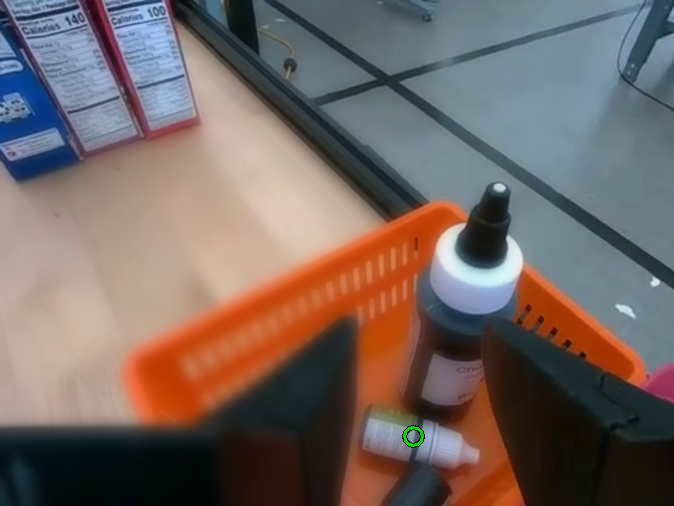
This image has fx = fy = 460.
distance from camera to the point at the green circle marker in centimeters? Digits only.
17.7
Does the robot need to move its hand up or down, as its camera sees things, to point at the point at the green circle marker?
down
